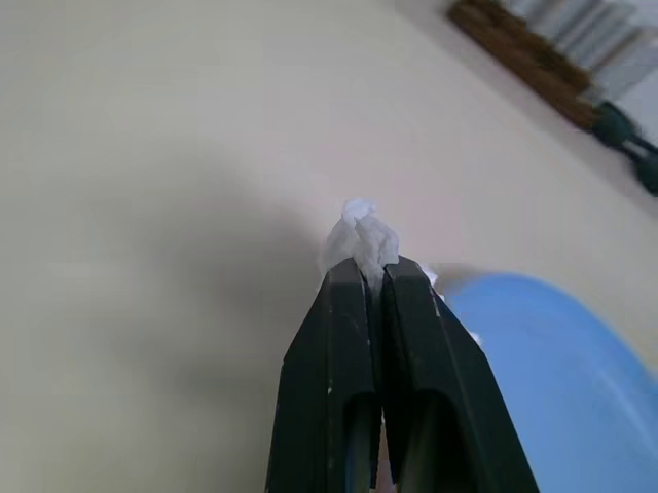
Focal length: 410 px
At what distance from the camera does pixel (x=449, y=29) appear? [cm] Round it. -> roughly 51 cm
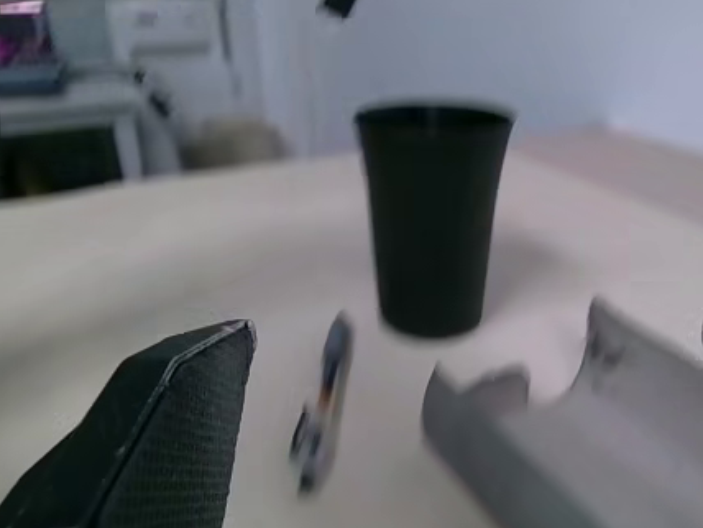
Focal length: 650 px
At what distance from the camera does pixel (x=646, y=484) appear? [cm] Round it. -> roughly 24 cm
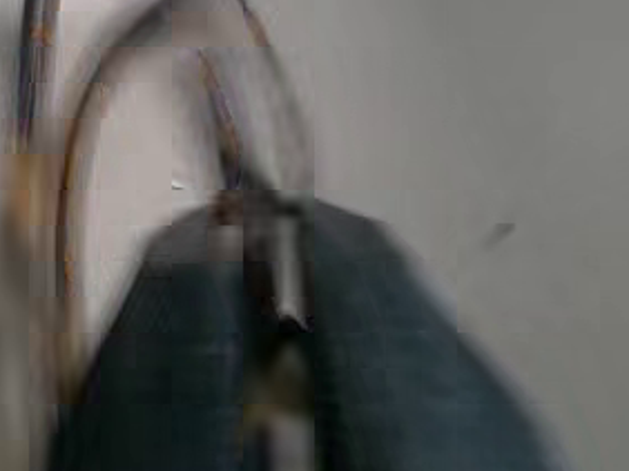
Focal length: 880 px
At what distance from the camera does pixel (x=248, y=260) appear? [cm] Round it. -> roughly 9 cm
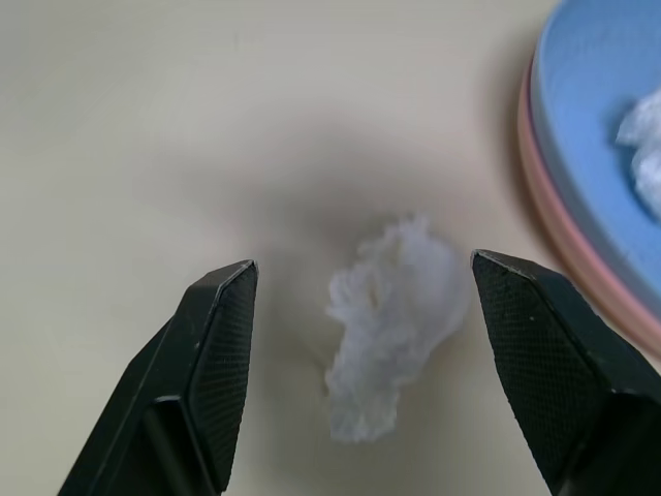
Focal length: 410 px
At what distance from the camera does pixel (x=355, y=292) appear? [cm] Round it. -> roughly 13 cm
